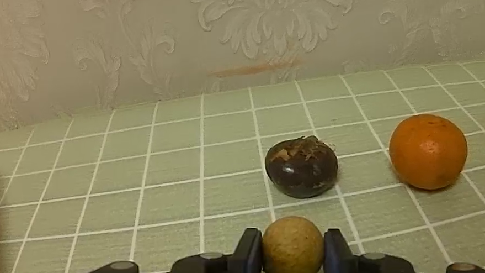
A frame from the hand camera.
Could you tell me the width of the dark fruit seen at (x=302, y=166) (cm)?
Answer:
About 3.8 cm, judging by the image.
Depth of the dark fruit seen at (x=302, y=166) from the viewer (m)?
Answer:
Roughly 0.216 m from the viewpoint.
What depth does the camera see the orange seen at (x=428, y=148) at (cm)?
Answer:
It's 20.4 cm away.
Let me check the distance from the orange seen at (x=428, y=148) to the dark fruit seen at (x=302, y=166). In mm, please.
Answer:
approx 66 mm
